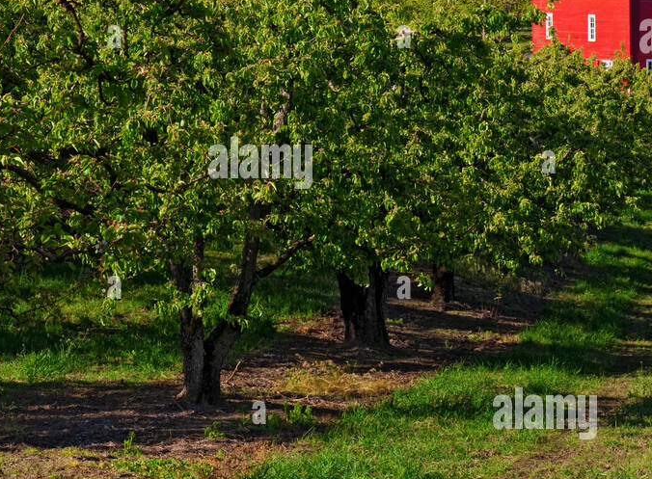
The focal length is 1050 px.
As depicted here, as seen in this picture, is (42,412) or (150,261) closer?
(150,261)

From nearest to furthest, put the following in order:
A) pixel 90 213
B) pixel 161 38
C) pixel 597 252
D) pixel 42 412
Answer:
pixel 90 213 < pixel 161 38 < pixel 42 412 < pixel 597 252

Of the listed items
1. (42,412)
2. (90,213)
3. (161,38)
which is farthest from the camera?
(42,412)

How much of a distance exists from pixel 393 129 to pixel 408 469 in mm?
7008

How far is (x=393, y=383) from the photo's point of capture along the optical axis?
74.3 ft

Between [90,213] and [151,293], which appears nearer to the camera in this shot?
[90,213]

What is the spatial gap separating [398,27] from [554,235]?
7.00 m

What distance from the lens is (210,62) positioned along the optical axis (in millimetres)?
16824

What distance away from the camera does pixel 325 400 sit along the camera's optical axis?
68.4ft

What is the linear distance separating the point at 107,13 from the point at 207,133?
243cm

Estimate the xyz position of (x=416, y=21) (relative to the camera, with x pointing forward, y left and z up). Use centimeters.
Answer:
(2293, -195, 473)

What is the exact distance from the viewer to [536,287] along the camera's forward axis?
3449 cm

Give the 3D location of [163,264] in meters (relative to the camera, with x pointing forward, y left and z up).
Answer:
(18.18, 2.82, -0.43)

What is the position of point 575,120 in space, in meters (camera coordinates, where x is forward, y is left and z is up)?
(29.46, -6.85, 3.28)

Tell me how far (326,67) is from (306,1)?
1.24m

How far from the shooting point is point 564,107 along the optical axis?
3083 cm

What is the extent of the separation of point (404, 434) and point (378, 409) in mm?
1801

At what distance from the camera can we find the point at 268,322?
2747cm

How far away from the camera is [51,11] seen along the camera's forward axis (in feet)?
47.3

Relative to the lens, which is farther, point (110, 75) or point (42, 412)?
point (42, 412)

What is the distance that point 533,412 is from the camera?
19.8 metres

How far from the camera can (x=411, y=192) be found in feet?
71.4

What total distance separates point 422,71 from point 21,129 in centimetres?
1350
